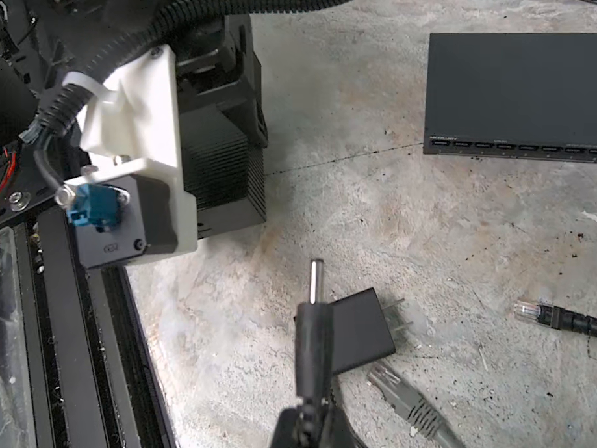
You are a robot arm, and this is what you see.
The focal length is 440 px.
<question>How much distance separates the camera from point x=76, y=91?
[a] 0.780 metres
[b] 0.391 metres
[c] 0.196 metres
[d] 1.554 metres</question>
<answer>[c] 0.196 metres</answer>
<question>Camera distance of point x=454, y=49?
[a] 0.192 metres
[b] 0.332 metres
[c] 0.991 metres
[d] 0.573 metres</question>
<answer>[b] 0.332 metres</answer>
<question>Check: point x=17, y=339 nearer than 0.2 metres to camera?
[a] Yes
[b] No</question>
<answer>[b] No</answer>
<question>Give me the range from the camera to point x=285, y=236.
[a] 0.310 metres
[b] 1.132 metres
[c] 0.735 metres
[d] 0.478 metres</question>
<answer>[a] 0.310 metres</answer>
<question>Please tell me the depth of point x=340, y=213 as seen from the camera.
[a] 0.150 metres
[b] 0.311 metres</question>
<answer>[b] 0.311 metres</answer>
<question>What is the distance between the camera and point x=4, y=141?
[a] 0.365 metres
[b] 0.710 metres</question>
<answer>[a] 0.365 metres</answer>
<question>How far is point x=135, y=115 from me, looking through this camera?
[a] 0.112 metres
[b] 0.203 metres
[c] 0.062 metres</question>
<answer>[b] 0.203 metres</answer>
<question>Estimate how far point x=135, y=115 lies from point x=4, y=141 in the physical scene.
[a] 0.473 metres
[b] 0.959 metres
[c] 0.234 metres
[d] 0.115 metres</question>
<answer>[c] 0.234 metres</answer>
